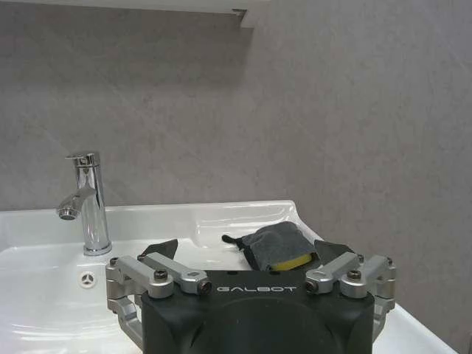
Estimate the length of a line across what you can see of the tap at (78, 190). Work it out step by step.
True span ≈ 18.7 cm
Endpoints: (73, 153), (87, 254)
Apparent span = √((87 - 73)² + (254 - 153)²) = 102 px
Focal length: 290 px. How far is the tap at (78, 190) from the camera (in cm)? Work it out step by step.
Depth = focal length × true span / apparent span = 290 × 18.7 / 102 = 53.2 cm
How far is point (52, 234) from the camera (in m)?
0.560
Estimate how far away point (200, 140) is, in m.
0.603
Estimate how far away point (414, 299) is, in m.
0.752
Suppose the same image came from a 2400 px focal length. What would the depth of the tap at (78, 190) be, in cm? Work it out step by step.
Depth = focal length × true span / apparent span = 2400 × 18.7 / 102 = 440.0 cm
